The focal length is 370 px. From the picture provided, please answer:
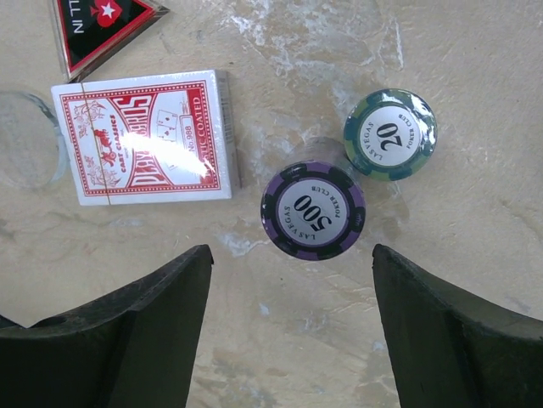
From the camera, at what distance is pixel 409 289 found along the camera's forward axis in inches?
3.99

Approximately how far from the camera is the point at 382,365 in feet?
0.759

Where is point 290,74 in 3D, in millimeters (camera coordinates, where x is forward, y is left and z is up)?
(190, -10, 66)

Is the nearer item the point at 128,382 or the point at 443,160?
the point at 128,382

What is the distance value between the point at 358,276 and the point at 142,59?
0.171 meters

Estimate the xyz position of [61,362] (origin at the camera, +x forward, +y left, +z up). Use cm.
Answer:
(5.6, 3.1, -2.4)

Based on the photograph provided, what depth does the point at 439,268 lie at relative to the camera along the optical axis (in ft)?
0.672

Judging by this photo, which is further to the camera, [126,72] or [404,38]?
[126,72]

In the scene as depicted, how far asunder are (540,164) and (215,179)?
167mm

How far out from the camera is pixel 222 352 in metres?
0.251

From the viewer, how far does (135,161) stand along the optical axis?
20.0 centimetres

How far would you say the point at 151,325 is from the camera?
90mm

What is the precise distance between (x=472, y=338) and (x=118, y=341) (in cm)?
6.8

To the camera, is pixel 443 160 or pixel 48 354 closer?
pixel 48 354

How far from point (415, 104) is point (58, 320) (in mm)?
144

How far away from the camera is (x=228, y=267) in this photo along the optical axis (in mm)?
230

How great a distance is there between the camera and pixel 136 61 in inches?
7.99
